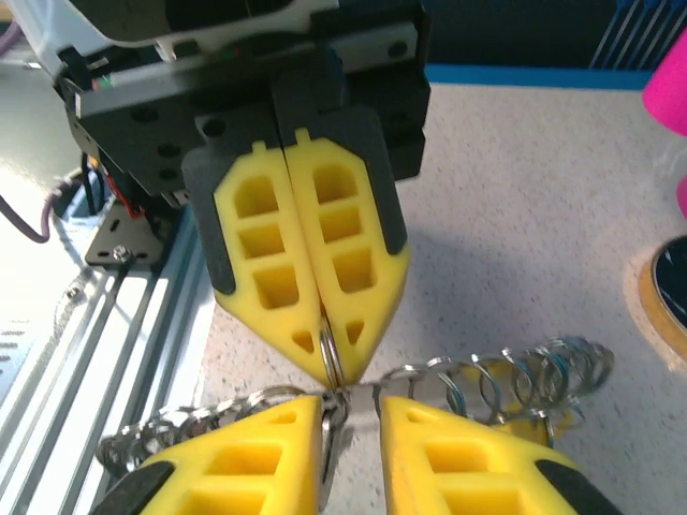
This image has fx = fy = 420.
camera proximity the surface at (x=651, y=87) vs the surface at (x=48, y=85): The surface at (x=651, y=87)
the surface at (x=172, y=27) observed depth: 9.4 cm
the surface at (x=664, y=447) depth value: 29.1 cm
